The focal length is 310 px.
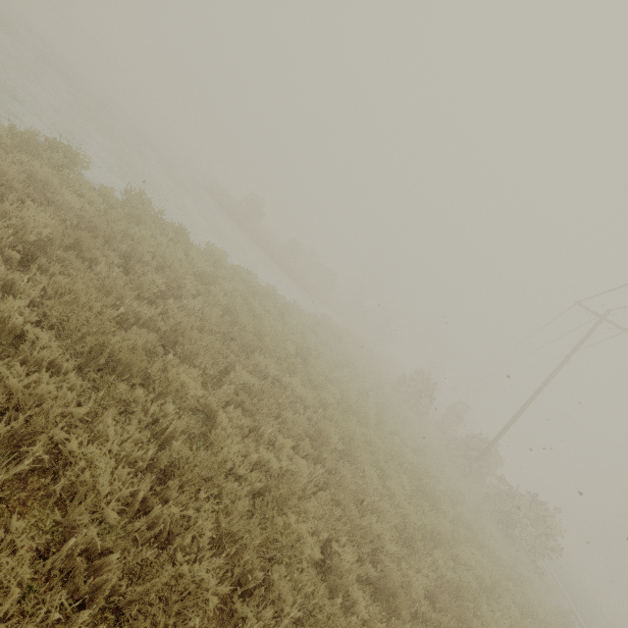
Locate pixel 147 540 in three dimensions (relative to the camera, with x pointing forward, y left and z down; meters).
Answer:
(3.08, 1.63, 2.22)

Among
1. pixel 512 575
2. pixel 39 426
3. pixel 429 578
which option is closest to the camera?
pixel 39 426

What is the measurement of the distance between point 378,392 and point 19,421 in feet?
49.5

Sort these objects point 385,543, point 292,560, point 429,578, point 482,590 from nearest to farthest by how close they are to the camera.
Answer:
point 292,560, point 385,543, point 429,578, point 482,590

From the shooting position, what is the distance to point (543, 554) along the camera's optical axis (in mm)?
14281

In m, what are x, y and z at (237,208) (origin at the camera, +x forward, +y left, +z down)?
(29.20, 7.07, -9.81)

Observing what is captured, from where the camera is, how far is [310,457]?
6.37 meters

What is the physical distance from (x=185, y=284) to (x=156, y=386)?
343 centimetres

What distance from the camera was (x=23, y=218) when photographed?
4.47 metres

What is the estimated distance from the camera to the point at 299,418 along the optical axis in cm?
670

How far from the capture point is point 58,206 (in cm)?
570

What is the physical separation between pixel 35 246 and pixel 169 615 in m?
4.90

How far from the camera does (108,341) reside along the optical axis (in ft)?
14.1

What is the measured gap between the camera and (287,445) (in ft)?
18.3

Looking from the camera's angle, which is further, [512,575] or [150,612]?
[512,575]

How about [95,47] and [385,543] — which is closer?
[385,543]

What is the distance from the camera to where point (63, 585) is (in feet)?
7.84

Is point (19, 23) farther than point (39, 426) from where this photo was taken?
Yes

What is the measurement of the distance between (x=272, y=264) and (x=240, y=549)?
73.9 feet

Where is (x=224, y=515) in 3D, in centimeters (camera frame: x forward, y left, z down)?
(335, 96, 215)

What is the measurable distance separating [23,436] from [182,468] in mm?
1612
